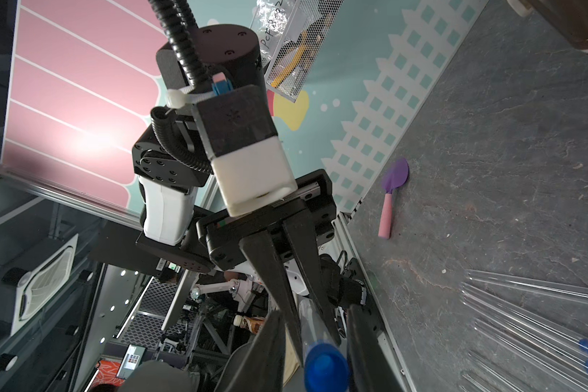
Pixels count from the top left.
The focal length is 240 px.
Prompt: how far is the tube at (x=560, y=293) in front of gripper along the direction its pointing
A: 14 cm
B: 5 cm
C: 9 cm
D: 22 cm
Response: A

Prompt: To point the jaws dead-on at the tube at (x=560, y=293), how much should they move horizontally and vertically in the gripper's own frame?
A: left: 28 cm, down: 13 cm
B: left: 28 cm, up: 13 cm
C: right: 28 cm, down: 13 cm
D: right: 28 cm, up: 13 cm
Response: C

